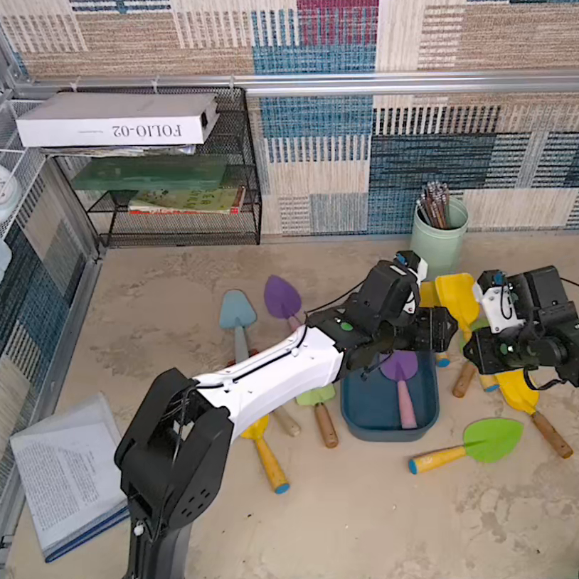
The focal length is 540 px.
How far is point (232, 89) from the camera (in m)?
0.939
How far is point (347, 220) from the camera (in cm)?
124.3
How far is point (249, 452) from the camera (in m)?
0.917
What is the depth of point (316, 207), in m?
1.212
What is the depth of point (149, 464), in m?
0.514
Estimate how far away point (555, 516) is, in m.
0.848
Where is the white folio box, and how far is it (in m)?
(89, 119), 0.813 m
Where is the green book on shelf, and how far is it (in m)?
(97, 172), 1.030 m
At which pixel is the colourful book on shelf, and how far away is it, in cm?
(228, 202), 102.3 cm
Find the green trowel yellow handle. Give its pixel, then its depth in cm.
(486, 439), 93.0 cm
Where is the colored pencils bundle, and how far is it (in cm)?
(434, 201), 105.2 cm
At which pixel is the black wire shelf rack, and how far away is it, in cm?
(207, 193), 104.4 cm
